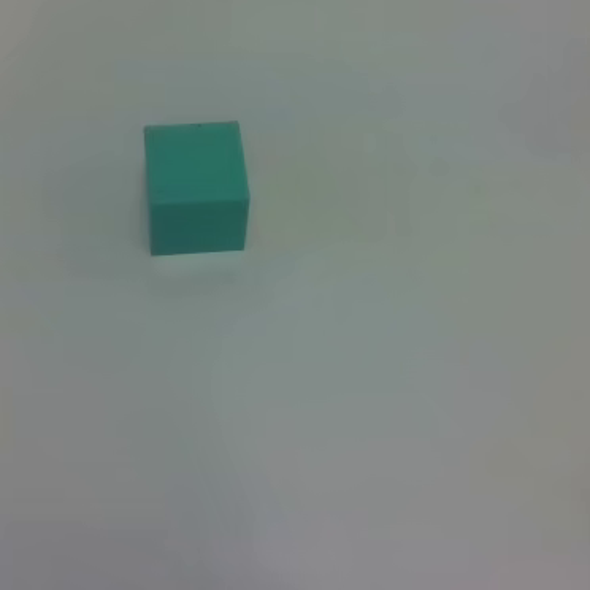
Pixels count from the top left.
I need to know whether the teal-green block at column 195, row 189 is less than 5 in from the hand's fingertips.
no
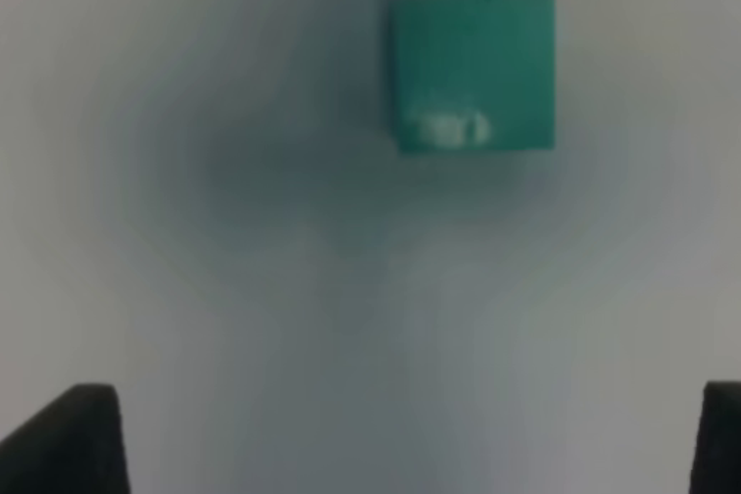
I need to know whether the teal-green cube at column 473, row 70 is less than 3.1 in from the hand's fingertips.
no
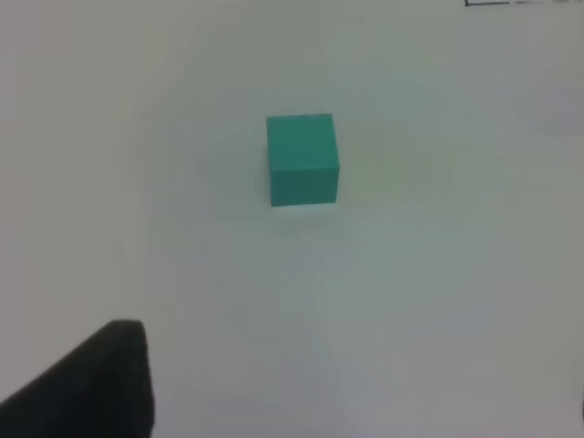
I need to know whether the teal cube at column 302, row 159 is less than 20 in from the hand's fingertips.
yes
